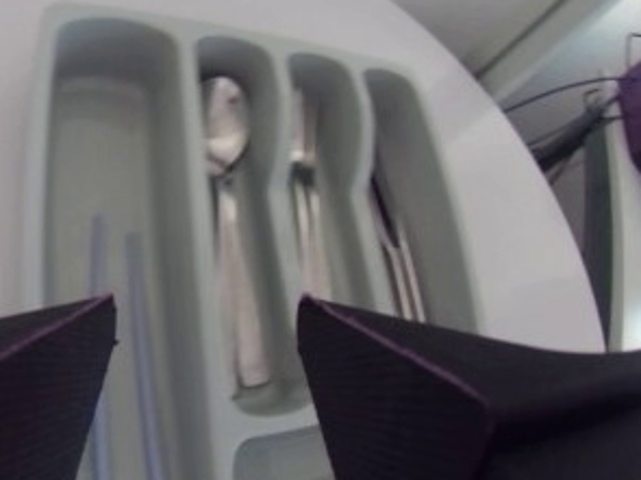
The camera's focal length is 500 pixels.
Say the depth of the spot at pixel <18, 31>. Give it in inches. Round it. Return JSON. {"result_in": 11}
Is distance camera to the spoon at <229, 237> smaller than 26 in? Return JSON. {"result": true}
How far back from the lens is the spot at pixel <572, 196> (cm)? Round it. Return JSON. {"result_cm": 110}
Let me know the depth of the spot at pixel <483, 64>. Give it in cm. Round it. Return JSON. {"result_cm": 58}
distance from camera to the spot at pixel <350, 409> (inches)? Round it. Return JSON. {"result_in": 4}
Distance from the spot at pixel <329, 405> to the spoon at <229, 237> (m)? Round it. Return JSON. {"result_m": 0.20}
